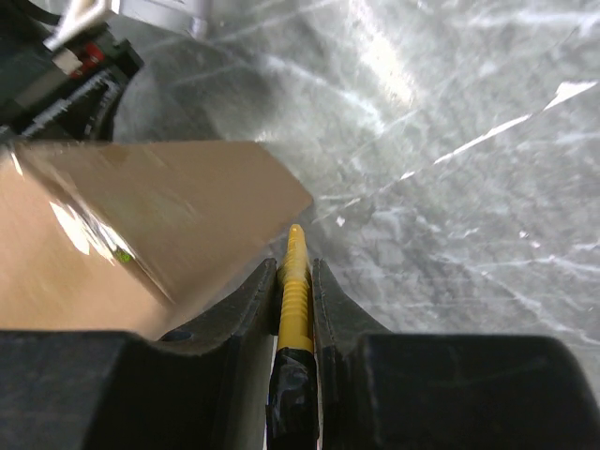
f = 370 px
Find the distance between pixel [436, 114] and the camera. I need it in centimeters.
24.1 cm.
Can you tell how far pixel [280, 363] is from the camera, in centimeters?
Depth: 8.7 cm.
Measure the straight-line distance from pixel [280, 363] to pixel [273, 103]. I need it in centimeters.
Estimated: 21.4 cm.
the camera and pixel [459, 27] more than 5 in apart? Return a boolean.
True
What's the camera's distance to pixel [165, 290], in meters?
0.108 m or so.
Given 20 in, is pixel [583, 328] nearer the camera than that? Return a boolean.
True
